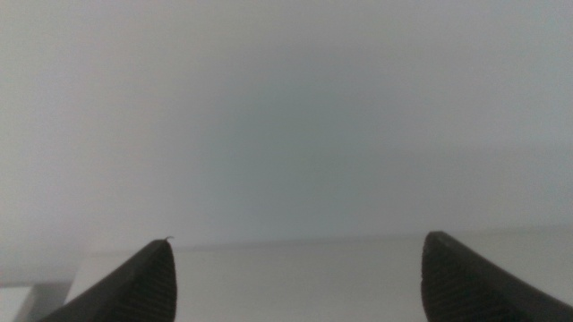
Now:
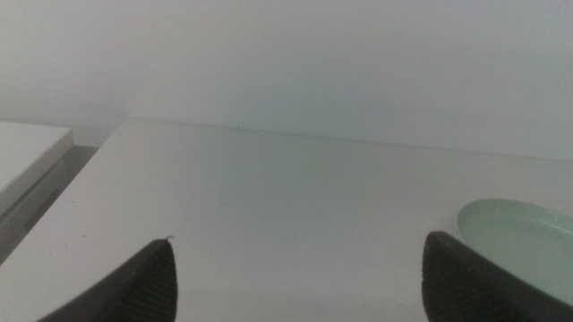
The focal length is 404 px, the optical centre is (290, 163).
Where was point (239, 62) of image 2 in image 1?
[198, 195]
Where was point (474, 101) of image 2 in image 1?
[420, 195]
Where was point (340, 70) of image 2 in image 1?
[293, 188]
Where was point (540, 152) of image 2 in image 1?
[485, 225]
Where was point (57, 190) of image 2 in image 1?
out of view
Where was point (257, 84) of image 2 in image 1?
[218, 210]
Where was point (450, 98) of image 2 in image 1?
[398, 196]
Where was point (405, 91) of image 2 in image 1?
[355, 196]
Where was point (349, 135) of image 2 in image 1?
[310, 236]
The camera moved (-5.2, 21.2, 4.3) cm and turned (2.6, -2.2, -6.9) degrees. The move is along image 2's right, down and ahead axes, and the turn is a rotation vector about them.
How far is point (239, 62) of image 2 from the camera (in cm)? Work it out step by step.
Same point in image 1: (198, 195)
Lens distortion: small
With the camera's turn undone = (198, 195) rotated by (-2.6, 2.2, 6.9) degrees = (210, 203)
Disparity in y = 203 - 62 = 141 px
Pixels from centre = 203 - 163 = 40 px
Depth = (focal length · move down - pixels from centre · move ahead) / disparity = (404 · 21.2 - 40 · 4.3) / 141 = (8564.8 - 172) / 141 = 8392.8 / 141 = 59.5 cm
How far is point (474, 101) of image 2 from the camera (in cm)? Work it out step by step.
Same point in image 1: (420, 195)
Lens distortion: small
With the camera's turn undone = (420, 195) rotated by (-2.6, 2.2, 6.9) degrees = (432, 231)
Disparity in y = 231 - 101 = 130 px
Pixels from centre = 231 - 163 = 68 px
Depth = (focal length · move down - pixels from centre · move ahead) / disparity = (404 · 21.2 - 68 · 4.3) / 130 = (8564.8 - 292.4) / 130 = 8272.4 / 130 = 63.6 cm
